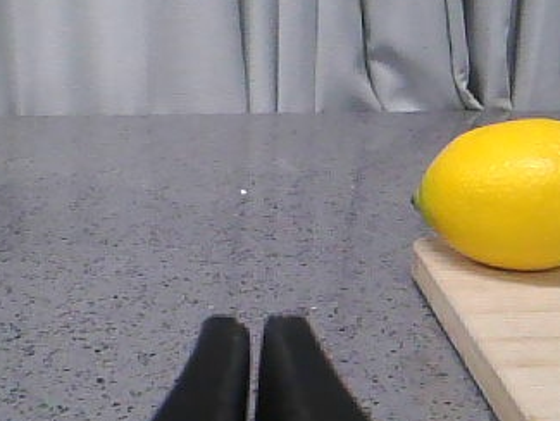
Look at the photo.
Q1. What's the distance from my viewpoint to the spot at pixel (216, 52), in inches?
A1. ~27.7 in.

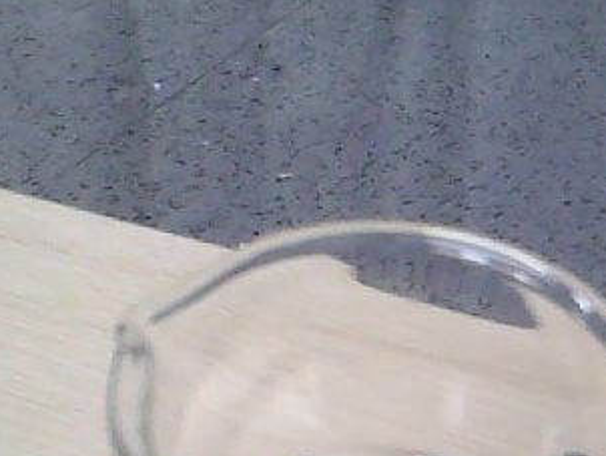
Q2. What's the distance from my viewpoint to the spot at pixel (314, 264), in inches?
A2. ~4.1 in.

